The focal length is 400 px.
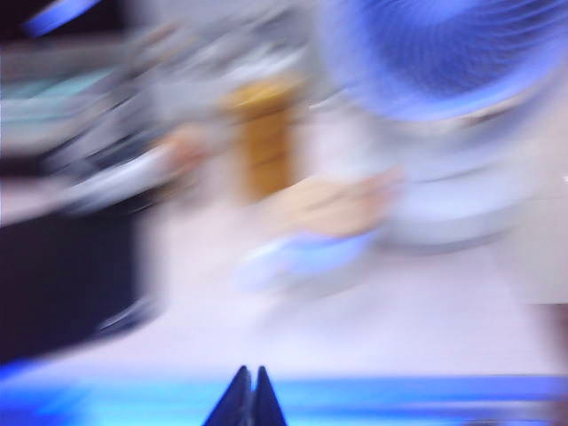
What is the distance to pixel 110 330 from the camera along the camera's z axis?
0.378 m

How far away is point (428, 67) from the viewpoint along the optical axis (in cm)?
34.4

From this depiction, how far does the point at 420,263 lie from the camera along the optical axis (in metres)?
0.418

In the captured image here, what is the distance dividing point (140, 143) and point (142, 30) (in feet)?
0.585

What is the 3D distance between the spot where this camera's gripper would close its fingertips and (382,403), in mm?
266

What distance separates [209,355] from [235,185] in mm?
289

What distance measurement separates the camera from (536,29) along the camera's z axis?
1.023ft

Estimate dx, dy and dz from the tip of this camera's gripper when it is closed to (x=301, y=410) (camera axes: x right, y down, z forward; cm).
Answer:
(1.9, 12.0, 22.5)

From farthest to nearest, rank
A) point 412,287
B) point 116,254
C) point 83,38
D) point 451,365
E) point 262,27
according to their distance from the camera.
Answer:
point 262,27 → point 83,38 → point 116,254 → point 412,287 → point 451,365

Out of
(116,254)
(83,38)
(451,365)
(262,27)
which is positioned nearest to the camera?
(451,365)

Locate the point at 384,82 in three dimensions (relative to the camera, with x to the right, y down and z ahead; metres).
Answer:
(0.084, -0.113, 0.355)

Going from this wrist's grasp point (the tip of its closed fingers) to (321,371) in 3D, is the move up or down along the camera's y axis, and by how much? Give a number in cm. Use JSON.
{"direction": "down", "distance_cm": 9.1}

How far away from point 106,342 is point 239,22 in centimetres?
58.2

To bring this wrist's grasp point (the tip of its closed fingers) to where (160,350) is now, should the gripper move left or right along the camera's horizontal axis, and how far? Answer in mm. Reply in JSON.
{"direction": "left", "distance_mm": 105}

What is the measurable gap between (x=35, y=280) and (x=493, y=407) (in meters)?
0.464

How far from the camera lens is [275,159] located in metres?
0.530

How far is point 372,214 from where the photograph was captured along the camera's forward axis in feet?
1.225

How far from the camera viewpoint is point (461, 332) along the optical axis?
0.344 meters

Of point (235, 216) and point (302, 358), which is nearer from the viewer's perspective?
point (302, 358)

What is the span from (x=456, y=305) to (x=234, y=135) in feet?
1.000

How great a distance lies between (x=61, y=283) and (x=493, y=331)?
429 millimetres

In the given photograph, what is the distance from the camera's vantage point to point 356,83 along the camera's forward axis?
14.16 inches

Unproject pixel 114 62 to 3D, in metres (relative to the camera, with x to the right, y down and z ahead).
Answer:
(-0.333, -0.285, 0.776)

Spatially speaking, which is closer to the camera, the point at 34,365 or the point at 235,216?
the point at 34,365

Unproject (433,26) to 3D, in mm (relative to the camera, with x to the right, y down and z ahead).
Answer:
(121, -155, 340)

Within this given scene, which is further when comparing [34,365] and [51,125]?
[51,125]

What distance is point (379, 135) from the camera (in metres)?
0.464
